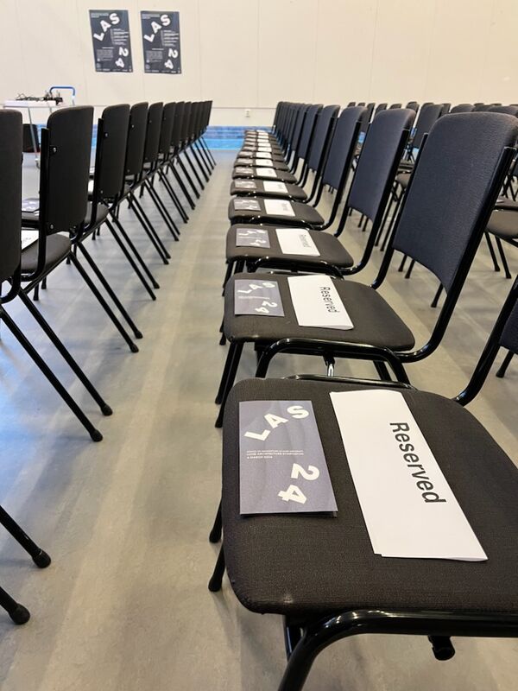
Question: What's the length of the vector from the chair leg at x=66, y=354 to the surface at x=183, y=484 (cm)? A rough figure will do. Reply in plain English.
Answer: A string stretched from the chair leg at x=66, y=354 to the surface at x=183, y=484 would measure 48 centimeters.

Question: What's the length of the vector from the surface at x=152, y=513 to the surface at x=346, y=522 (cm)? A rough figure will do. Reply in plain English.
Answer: A string stretched from the surface at x=152, y=513 to the surface at x=346, y=522 would measure 63 centimeters.

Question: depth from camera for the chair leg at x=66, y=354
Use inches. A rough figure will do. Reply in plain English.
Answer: The chair leg at x=66, y=354 has a depth from the camera of 65 inches.

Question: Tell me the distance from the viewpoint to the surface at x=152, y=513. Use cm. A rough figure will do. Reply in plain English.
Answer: Measured from the camera, the surface at x=152, y=513 is 141 centimeters away.

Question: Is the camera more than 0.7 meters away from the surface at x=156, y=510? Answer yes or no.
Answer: yes

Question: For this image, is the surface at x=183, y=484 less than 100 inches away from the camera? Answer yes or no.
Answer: yes

